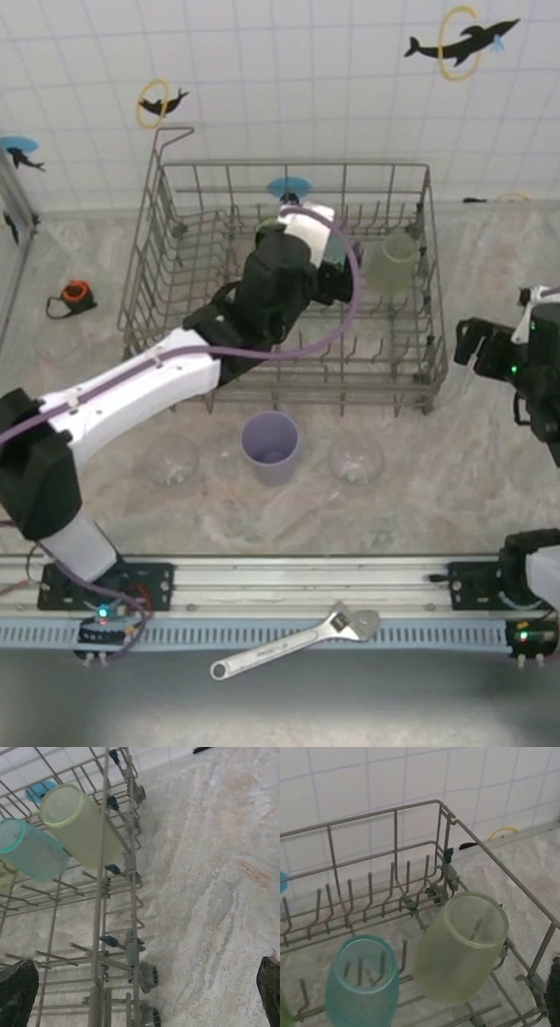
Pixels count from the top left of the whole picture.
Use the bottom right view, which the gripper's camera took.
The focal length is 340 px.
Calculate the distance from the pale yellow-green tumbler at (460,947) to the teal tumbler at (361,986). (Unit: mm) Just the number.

91

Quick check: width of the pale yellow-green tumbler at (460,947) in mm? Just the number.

70

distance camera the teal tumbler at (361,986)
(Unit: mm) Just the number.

277

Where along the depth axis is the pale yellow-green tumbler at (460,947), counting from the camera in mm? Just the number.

292

